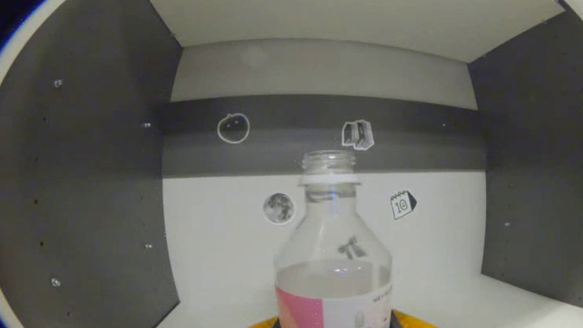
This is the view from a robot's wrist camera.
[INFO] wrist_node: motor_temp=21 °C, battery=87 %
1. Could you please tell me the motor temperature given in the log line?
21 °C
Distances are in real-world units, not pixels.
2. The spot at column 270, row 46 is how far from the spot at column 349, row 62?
The distance separating the spot at column 349, row 62 and the spot at column 270, row 46 is roughly 12.2 cm.
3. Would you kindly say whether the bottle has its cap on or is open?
Open, with no cap
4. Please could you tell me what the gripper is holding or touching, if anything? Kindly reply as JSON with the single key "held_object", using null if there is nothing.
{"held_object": "bottle"}
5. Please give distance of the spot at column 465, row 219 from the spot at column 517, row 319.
Straight-line distance, the spot at column 465, row 219 to the spot at column 517, row 319: 20.7 cm.
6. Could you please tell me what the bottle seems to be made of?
Clear plastic
